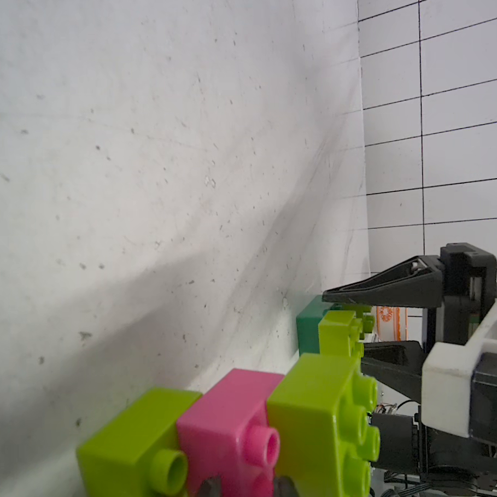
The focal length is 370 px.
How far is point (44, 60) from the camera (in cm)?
8.3
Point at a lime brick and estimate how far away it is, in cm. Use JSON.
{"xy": [134, 467], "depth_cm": 8.5}
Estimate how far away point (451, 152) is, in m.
0.60
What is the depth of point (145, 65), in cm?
11.5
